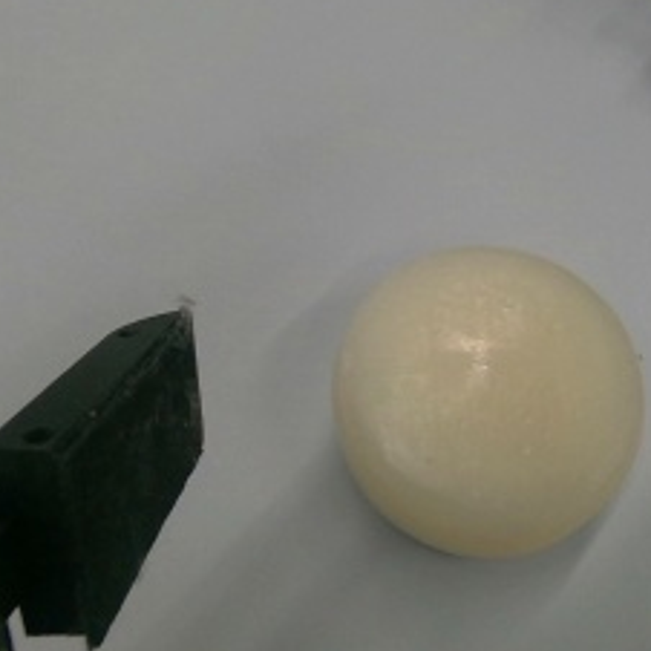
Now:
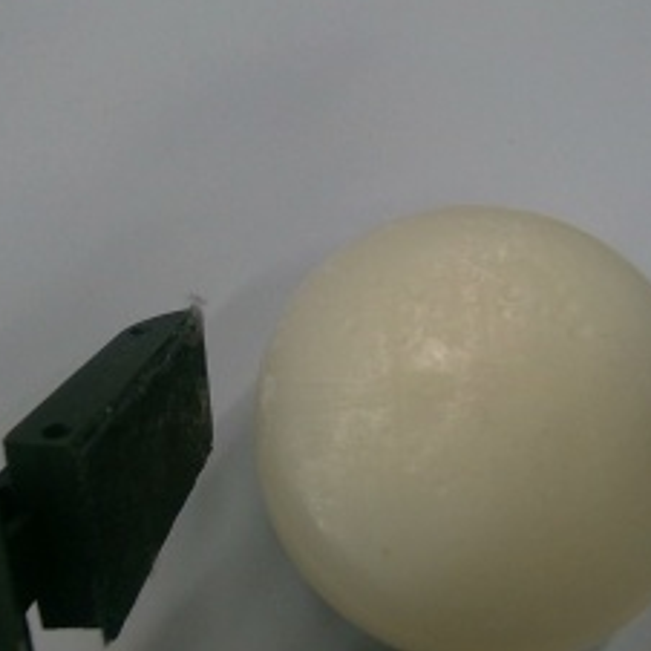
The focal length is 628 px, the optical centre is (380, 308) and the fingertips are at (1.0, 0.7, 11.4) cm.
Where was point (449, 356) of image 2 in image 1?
[469, 341]
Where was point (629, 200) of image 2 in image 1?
[591, 246]
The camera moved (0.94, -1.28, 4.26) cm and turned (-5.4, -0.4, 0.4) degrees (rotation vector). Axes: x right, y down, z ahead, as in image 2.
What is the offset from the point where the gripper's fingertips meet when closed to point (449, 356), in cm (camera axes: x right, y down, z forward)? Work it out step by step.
In image 1: (469, 341)
Lens distortion: small
With the camera's turn undone = (469, 341) rotated by (5.4, 0.4, -0.4) degrees = (473, 281)
Disparity in y = 281 - 356 = -75 px
Pixels from centre = 281 - 308 = -27 px
Depth = (focal length * move down - pixels from centre * move ahead) / disparity = (628 * (-1.28) - (-27) * 4.26) / (-75) = (-803.84 - (-115.02)) / (-75) = -688.82 / (-75) = 9.2 cm
Right of the camera = (x - centre x) * depth / focal length = (449 - 380) * 9.2 / 628 = 1.0 cm
Down from the camera = (y - centre y) * depth / focal length = (356 - 308) * 9.2 / 628 = 0.7 cm
From the fingertips = (right, down, depth) - fingertips = (1.0, 0.7, 9.2) - (1.0, 0.7, 11.4) = (0.0, 0.0, -2.2) cm
Between the fingers? yes
